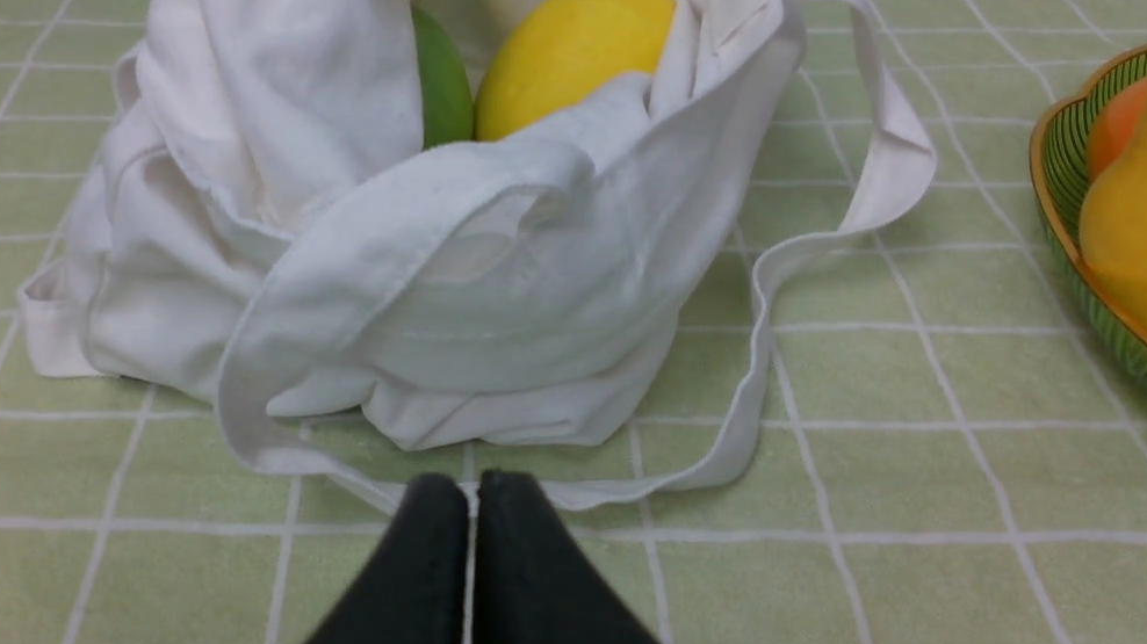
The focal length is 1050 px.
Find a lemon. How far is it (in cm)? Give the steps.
Location: (589, 37)
Edges: (480, 87), (673, 2)
Size in the image = sqrt((673 - 480)^2 + (87 - 2)^2) = 211 px
True size ≈ 6.6 cm
Depth = focal length * true size / size in the image = 1050 * 6.6 / 211 = 32.8 cm
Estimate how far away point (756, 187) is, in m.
0.383
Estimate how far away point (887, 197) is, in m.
0.327
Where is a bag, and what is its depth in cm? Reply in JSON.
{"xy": [315, 269], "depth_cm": 20.5}
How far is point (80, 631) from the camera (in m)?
0.247
